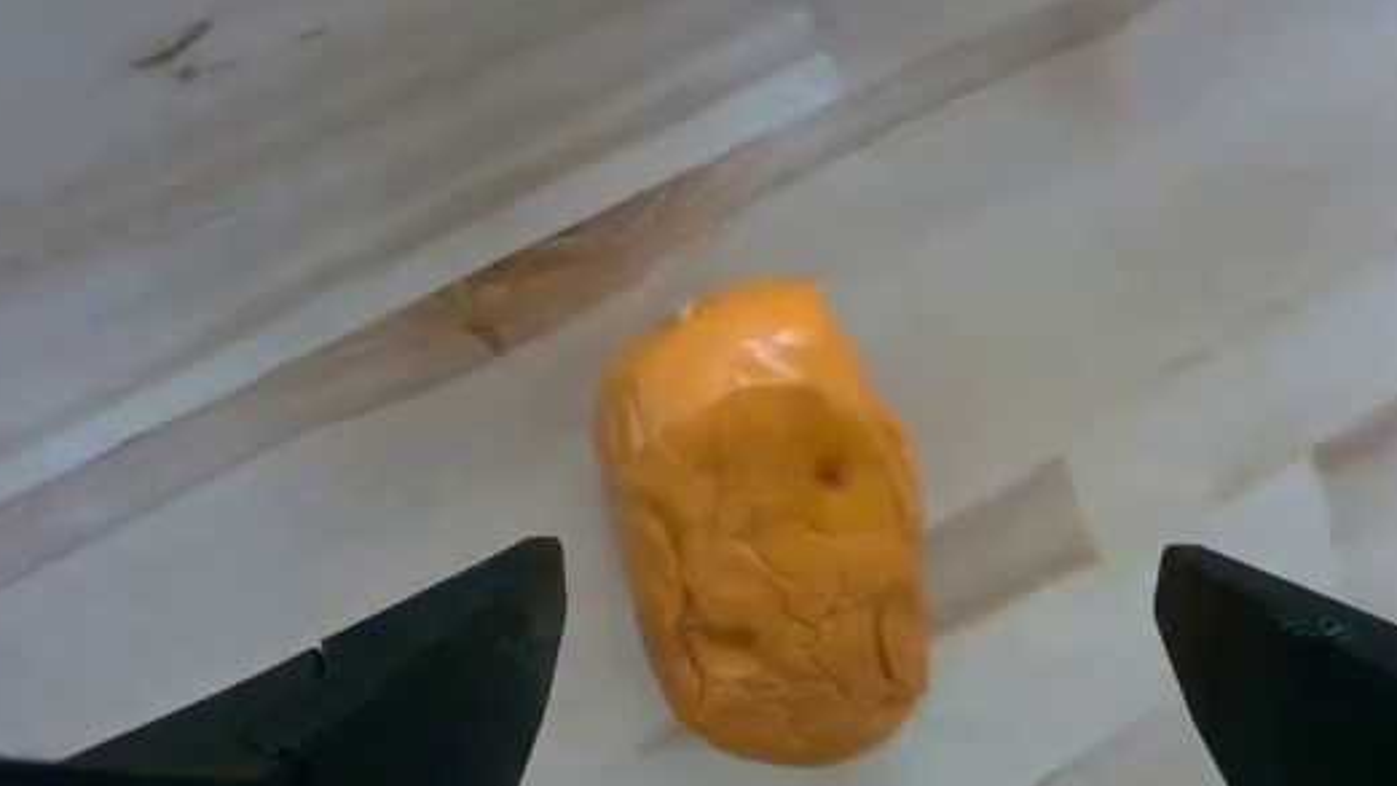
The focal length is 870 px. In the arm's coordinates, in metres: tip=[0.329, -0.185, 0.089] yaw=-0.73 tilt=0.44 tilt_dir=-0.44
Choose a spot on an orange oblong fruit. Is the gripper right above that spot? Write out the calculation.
Orange oblong fruit: pixel (765, 519)
Where the gripper would land: (770, 525)
Gap right in the picture: about -0.001 m
Gap up in the picture: about 0.001 m
Picture right, in the arm's axes = (cos(yaw), sin(yaw)) = (cos(-0.73), sin(-0.73)) = (0.745, -0.667)
Picture up, in the arm's axes = (-sin(yaw), cos(yaw)) = (0.667, 0.745)
Move = gap right * picture right + gap up * picture up = -0.001 * (0.745, -0.667) + 0.001 * (0.667, 0.745) = (0.000, 0.001) m
Target = tip + move = (0.329, -0.185) + (0.000, 0.001) = (0.329, -0.184) m
Length of the move = sqrt(0.000^2 + 0.001^2) = 0.001 m
Lined up (within 0.02 m)? 0.001 < 0.02, so yes
